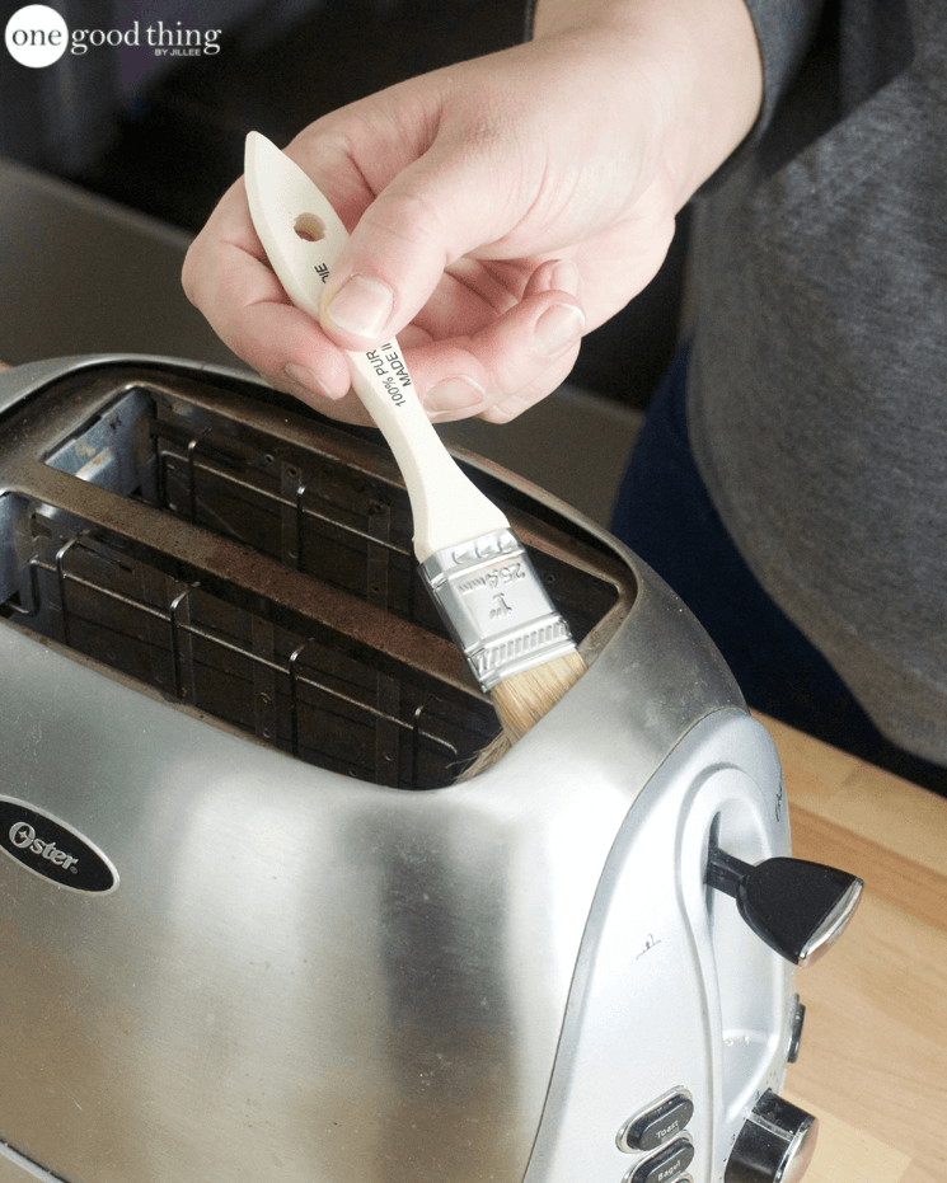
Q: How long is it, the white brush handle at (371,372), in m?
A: 0.116m.
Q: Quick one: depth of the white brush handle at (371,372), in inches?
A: 18.6in.
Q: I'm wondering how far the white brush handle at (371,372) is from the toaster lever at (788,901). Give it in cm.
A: 16.5cm.
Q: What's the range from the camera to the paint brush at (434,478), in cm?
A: 46.1cm.
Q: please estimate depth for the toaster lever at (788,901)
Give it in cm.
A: 42.3cm.
